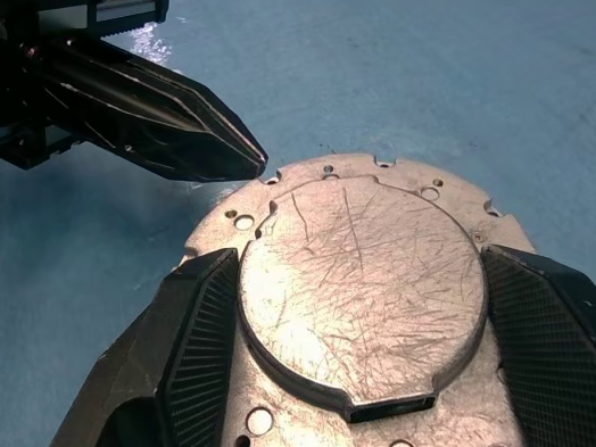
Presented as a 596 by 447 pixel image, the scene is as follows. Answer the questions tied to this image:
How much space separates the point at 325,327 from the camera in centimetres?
9.1

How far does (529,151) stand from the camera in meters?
0.183

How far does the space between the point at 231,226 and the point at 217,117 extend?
33 millimetres

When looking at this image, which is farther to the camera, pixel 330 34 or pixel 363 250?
pixel 330 34

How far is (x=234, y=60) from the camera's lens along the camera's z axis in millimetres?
240

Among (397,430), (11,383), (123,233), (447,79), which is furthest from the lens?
(447,79)

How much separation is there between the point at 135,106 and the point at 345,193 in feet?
0.206

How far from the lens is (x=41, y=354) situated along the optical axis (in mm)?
142

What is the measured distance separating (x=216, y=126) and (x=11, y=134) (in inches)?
2.50

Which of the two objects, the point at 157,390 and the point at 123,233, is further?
the point at 123,233

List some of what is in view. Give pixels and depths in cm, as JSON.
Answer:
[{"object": "lid", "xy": [363, 279], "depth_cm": 9.7}]

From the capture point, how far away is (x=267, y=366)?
9.0 centimetres

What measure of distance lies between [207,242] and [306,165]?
1.40 inches

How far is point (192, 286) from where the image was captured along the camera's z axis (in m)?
0.082

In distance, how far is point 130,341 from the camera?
0.229 ft

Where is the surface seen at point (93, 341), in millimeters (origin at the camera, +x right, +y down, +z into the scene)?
(-64, 37, 144)

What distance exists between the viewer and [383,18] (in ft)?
0.841

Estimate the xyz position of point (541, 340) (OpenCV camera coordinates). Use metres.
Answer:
(0.042, 0.020, 0.077)
